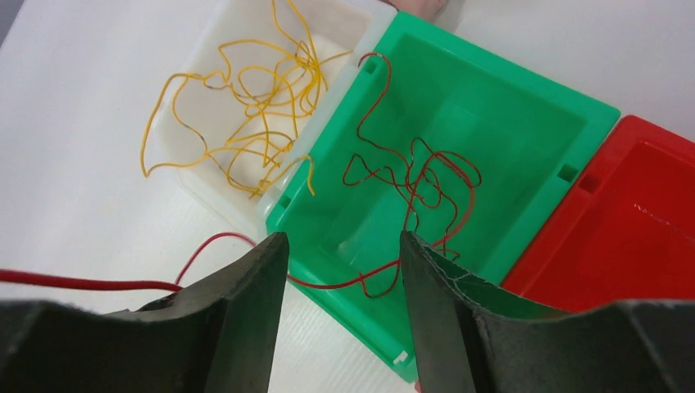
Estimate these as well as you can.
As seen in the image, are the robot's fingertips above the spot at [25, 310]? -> yes
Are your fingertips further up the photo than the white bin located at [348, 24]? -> no
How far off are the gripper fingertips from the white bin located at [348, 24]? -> 13.4 centimetres
